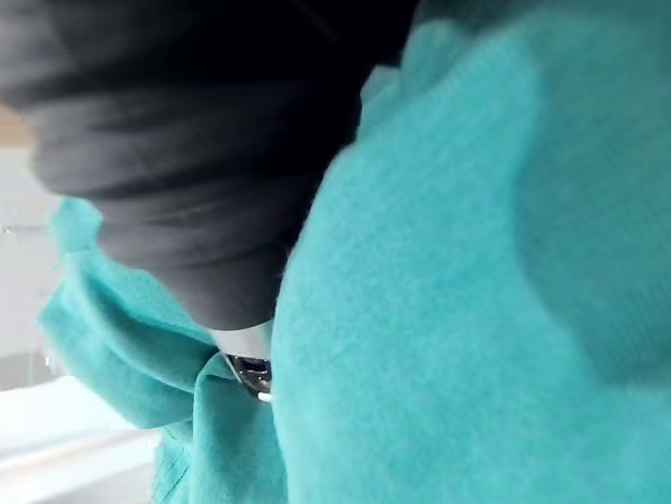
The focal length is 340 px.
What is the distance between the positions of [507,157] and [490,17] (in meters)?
0.019

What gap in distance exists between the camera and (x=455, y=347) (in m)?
0.051

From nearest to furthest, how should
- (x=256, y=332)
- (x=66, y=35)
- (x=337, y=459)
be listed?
(x=66, y=35) < (x=337, y=459) < (x=256, y=332)

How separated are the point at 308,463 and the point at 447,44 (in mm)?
75

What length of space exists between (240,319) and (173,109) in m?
0.048

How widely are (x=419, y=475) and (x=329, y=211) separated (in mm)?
45

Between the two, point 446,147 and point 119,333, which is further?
point 119,333

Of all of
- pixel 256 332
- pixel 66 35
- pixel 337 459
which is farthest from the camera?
pixel 256 332

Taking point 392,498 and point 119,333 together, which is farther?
point 119,333

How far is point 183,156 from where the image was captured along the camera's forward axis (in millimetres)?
52

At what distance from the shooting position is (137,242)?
0.066 metres

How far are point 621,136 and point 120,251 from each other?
8.6 centimetres

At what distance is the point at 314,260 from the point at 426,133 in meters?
0.027

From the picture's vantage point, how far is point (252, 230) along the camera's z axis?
6.3 cm

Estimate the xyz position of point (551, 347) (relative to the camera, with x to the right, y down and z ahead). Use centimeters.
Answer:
(3.1, 1.4, 4.8)

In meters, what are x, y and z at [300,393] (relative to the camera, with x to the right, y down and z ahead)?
(-0.007, 0.027, 0.064)

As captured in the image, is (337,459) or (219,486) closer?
(337,459)

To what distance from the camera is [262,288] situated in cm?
7.5

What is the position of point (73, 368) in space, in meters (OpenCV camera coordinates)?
(-0.096, 0.043, 0.121)

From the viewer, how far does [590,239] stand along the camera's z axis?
47 millimetres

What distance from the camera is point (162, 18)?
39 mm

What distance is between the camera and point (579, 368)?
0.154 ft

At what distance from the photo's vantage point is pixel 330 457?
0.061 m
